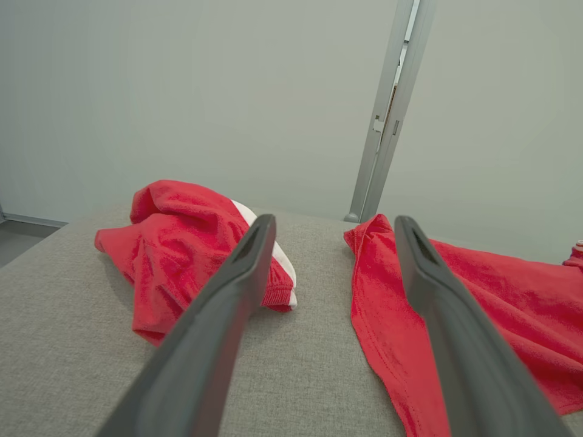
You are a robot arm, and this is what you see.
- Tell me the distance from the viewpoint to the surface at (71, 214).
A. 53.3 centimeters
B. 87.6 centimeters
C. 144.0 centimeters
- B
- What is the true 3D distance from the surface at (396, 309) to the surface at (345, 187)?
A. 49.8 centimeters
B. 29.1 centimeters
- A
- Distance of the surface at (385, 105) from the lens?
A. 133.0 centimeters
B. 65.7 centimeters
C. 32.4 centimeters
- B
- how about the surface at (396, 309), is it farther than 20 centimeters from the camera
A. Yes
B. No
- A
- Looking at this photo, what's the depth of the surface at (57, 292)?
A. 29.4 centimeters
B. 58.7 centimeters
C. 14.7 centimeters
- A
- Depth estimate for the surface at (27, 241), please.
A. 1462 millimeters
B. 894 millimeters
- B
